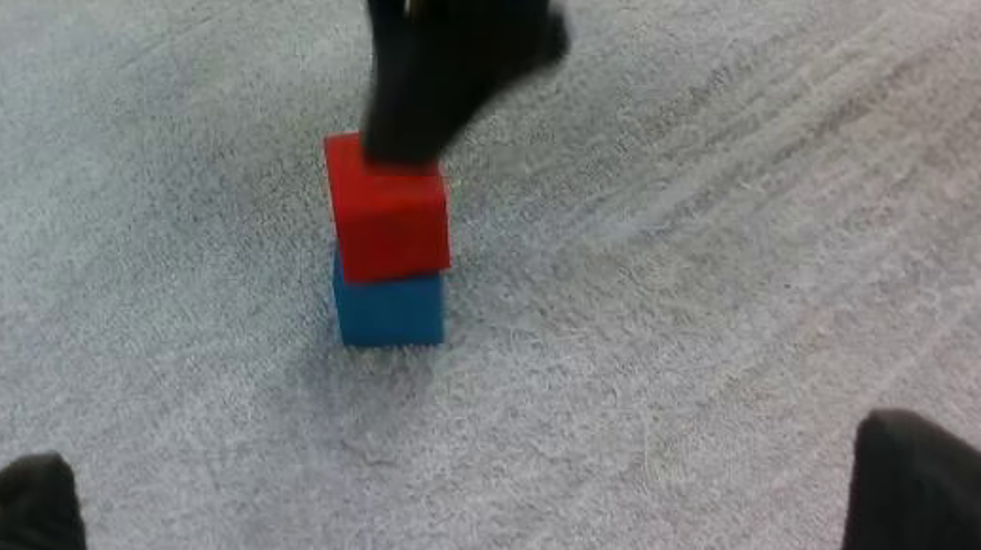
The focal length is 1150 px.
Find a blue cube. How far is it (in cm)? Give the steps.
Pixel: (391, 308)
Opposite edges: (333, 298), (443, 298)
Size in the image = 443 - 333 = 110 px
Physical size ≈ 4.0 cm
Distance from the camera = focal length * physical size / size in the image = 1150 * 4.0 / 110 = 41.8 cm
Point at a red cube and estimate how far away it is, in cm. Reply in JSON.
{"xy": [388, 209], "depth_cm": 38.3}
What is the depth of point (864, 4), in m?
0.546
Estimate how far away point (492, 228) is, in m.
0.474
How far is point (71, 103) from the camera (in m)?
0.540
